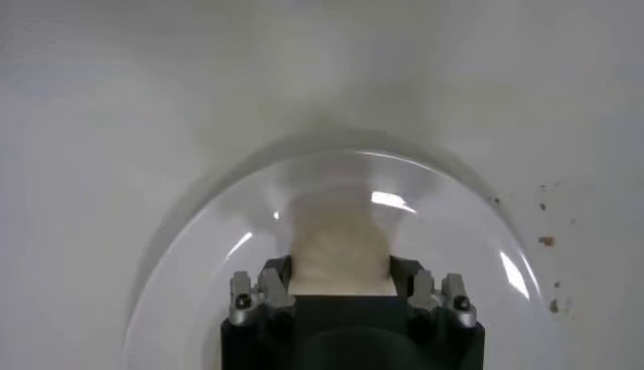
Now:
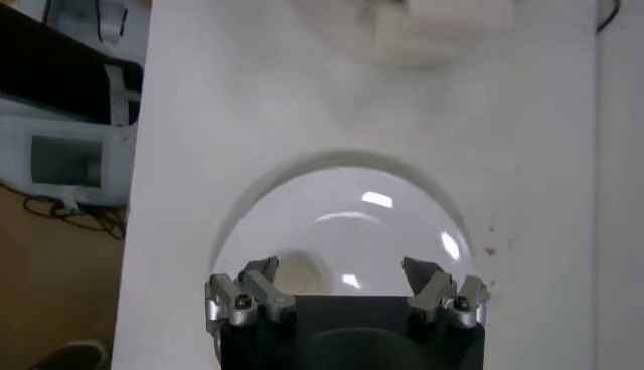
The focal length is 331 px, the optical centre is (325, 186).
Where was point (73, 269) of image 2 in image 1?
hidden
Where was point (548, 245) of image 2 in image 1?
[627, 216]
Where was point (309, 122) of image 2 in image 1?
[247, 92]
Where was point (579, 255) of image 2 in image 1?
out of view
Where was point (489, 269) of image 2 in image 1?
[548, 266]
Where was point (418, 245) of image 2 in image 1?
[442, 251]
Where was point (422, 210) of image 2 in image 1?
[440, 198]
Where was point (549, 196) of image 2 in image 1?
[616, 145]
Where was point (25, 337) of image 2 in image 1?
out of view
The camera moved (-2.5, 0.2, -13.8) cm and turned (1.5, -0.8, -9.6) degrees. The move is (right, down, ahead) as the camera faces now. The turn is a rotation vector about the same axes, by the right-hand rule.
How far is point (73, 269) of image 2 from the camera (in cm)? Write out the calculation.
Same point in image 1: hidden, so can't triangulate
Depth ~ 100.0 cm
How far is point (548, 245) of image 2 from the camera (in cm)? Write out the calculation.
Same point in image 1: (627, 216)
Lens distortion: small
With the camera's turn undone = (627, 216) rotated by (-1.5, 0.8, 9.6) degrees = (627, 276)
Parallax in x = 627 - 548 = 79 px
Pixels from centre = 627 - 325 = 302 px
Depth = (focal length * move right - pixels from centre * move ahead) / parallax = (331 * (-2.5) - 302 * (-13.8)) / 79 = (-827.5 - (-4167.6)) / 79 = 3340.1 / 79 = 42.3 cm
